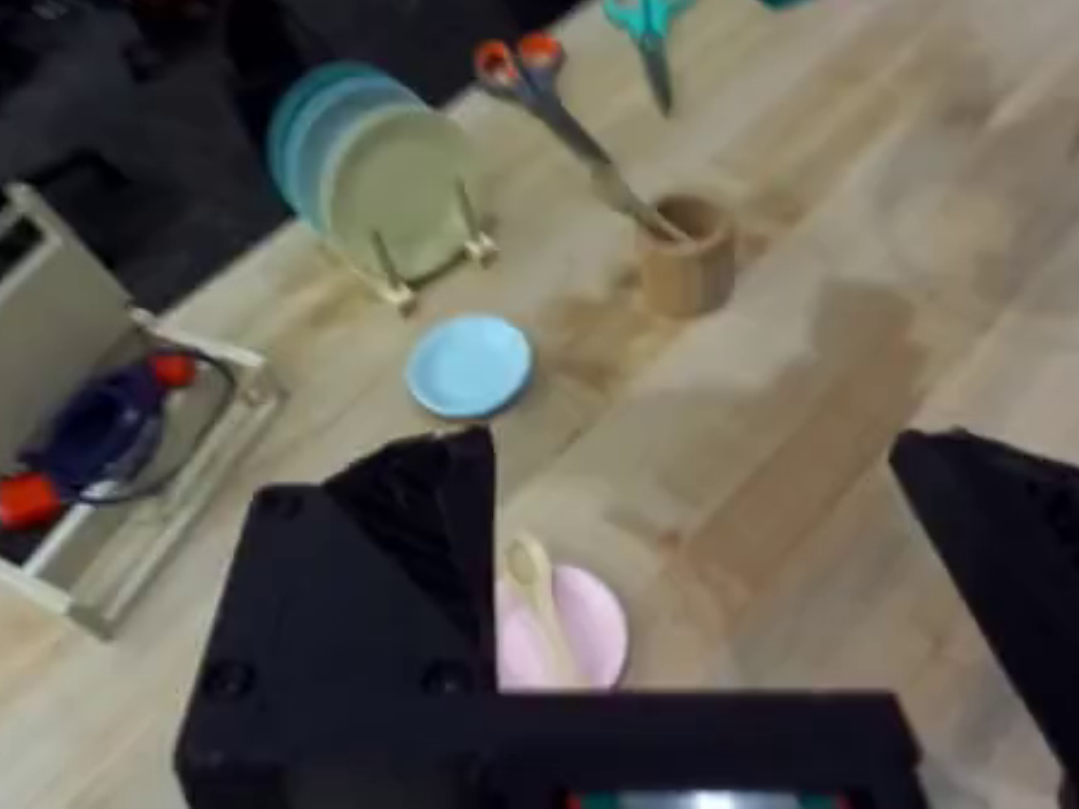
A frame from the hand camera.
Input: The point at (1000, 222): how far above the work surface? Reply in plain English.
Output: It's 0.0 cm up.
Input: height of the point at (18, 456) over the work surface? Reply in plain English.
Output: Its height is 4.7 cm.
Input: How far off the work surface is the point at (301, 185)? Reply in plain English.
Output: It's 8.3 cm up.
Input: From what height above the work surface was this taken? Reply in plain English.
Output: It's 42.6 cm up.
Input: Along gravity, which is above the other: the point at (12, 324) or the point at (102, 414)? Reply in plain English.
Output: It's the point at (12, 324).
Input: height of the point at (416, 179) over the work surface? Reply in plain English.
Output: Its height is 7.3 cm.
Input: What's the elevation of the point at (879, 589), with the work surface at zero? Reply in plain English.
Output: It's 0.0 cm up.
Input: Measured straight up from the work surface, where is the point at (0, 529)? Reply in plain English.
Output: Its height is 3.9 cm.
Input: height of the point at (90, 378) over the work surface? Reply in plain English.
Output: Its height is 4.5 cm.
